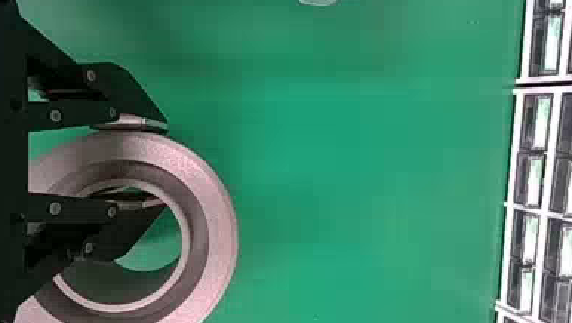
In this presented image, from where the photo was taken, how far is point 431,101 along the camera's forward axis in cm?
34.7

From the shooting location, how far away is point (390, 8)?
30.0 cm

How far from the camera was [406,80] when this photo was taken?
32.4cm

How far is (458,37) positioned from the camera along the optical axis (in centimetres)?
35.5

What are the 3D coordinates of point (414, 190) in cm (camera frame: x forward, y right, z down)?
(35.2, 14.3, 3.2)

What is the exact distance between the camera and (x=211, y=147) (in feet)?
0.774

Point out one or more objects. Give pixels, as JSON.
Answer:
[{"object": "gray ring", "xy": [209, 220]}]

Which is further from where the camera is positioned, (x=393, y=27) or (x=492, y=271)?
(x=492, y=271)

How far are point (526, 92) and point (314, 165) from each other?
1.104 ft

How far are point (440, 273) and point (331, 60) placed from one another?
1.003ft

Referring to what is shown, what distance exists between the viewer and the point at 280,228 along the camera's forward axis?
0.899ft

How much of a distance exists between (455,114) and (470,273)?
0.228m

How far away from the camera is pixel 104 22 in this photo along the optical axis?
0.194 m

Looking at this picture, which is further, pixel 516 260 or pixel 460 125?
pixel 516 260

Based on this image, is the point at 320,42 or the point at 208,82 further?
the point at 320,42

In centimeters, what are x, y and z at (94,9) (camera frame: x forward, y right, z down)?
(19.1, -11.3, -9.0)

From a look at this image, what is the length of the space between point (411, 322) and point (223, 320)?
247mm

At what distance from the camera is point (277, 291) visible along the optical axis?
0.281 metres
